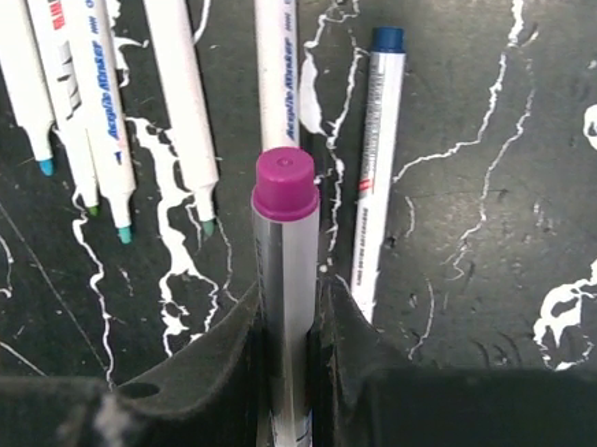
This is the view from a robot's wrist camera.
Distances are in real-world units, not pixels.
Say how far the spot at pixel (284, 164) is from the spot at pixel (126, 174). 12.6 centimeters.
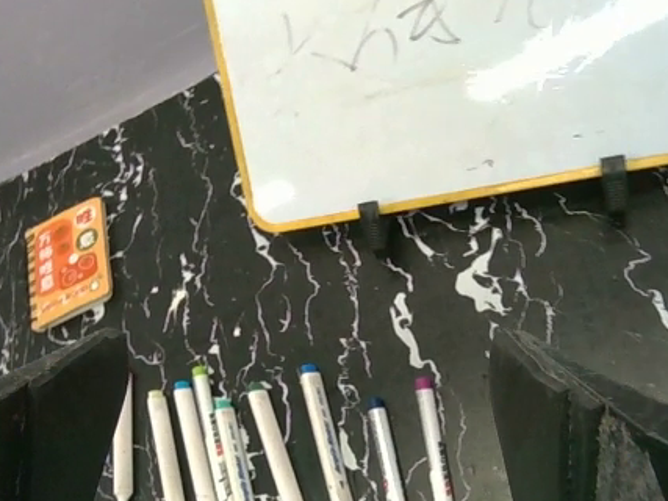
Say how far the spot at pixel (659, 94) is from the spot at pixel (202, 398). 33.6 centimeters.
